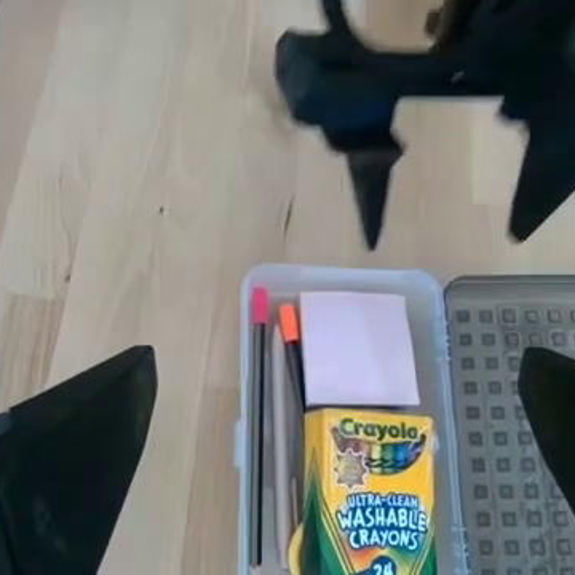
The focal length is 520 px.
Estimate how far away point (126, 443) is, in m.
0.094
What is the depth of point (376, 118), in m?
0.188
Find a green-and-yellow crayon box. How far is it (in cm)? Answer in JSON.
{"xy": [368, 510], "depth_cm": 27.4}
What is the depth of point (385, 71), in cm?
19.4
